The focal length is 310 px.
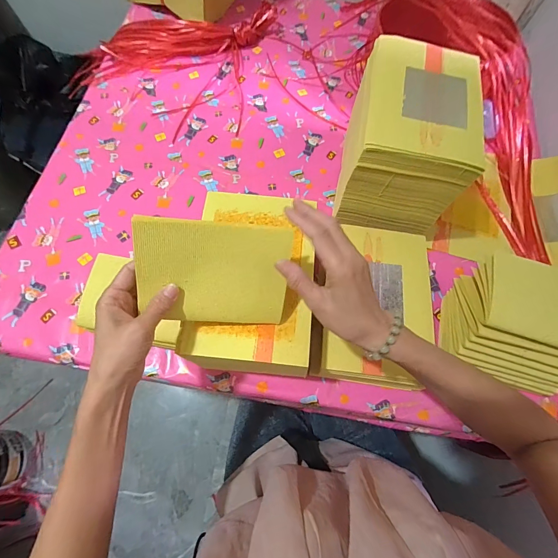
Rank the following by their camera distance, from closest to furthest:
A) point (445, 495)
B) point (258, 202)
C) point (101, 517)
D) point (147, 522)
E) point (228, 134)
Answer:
point (101, 517), point (258, 202), point (228, 134), point (445, 495), point (147, 522)

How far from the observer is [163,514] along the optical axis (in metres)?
1.013

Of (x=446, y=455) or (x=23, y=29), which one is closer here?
(x=446, y=455)

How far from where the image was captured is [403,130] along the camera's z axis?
16.48 inches

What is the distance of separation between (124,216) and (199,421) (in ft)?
2.768

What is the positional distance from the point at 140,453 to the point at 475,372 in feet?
3.735

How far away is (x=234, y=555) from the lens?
11.90 inches

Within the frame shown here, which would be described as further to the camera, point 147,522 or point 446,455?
point 147,522

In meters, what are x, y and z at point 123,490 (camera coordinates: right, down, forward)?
(-0.510, 0.692, 1.022)

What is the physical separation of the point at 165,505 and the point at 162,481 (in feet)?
0.224

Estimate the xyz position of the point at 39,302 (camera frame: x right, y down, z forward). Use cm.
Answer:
(-38.5, 3.7, 50.2)

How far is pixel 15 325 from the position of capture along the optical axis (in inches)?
19.27

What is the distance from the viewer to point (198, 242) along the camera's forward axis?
31.5cm

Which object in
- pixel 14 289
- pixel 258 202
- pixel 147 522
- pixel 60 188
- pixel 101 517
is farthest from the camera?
pixel 147 522

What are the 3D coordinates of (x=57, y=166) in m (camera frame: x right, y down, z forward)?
(-0.423, -0.215, 0.596)

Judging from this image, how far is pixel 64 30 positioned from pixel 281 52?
0.881 meters

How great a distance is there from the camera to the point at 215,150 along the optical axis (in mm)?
634

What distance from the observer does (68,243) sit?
540 mm

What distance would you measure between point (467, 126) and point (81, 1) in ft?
4.415

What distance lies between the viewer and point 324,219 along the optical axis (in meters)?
0.309

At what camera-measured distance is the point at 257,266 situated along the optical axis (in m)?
0.333

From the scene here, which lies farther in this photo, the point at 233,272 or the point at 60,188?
the point at 60,188

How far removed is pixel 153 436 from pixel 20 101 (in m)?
1.173
